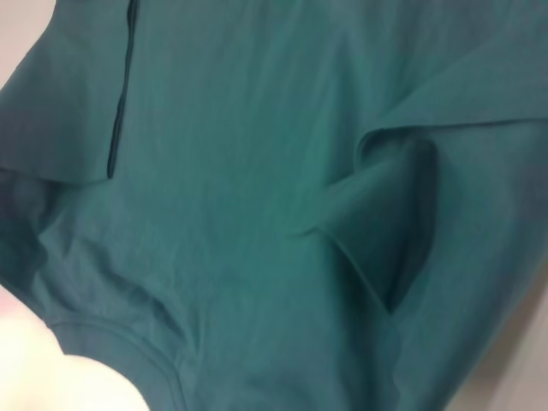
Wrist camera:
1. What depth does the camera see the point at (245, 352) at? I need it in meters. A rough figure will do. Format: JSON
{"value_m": 0.27}
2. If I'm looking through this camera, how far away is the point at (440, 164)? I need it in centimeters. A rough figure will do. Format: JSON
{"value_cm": 23}
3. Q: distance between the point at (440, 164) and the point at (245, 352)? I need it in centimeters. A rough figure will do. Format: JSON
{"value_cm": 14}
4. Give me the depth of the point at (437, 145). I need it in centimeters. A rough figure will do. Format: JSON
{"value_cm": 23}
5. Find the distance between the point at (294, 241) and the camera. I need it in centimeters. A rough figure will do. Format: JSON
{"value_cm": 27}
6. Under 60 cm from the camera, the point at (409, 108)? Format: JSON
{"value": true}
